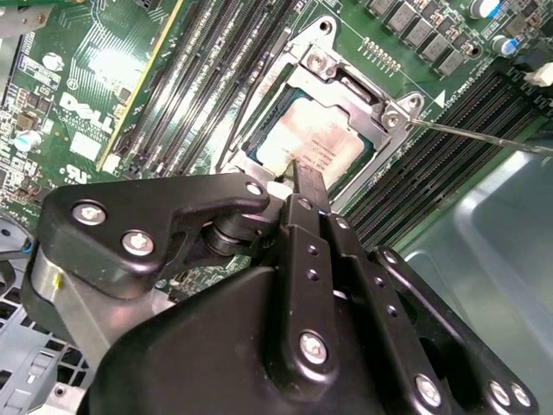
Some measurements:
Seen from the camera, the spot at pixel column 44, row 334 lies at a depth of 23.1 cm.
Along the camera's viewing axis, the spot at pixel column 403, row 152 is 18.0 cm out.
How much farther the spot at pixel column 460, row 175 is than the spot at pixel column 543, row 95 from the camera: 3.5 cm.
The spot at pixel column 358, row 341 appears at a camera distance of 8.3 cm.
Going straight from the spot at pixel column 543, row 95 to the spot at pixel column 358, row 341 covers 14.6 cm.
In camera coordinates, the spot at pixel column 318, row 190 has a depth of 14.9 cm.
